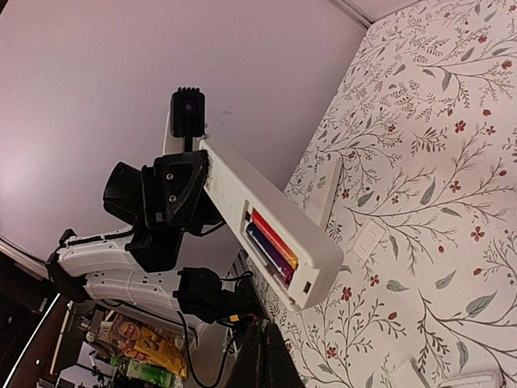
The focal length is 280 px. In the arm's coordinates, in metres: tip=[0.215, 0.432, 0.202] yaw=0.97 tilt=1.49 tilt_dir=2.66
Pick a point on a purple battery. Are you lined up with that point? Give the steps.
Purple battery: at (286, 271)
Where the gripper would land, going straight down: (468, 360)
Error right in the picture ≈ 0.003 m
Error up in the picture ≈ 0.035 m
Picture right, in the arm's axes = (cos(yaw), sin(yaw)) = (cos(0.97), sin(0.97)) = (0.565, 0.825)
Picture up, in the arm's axes = (-sin(yaw), cos(yaw)) = (-0.825, 0.565)
Move = error right × picture right + error up × picture up = 0.003 × (0.565, 0.825) + 0.035 × (-0.825, 0.565) = (-0.027, 0.022) m
Goal = tip + move = (0.215, 0.432) + (-0.027, 0.022) = (0.188, 0.454) m
Distance to move = √((-0.027)² + 0.022²) = 0.035 m
Lined up (within 0.02 m)? 0.035 ≥ 0.02, so no
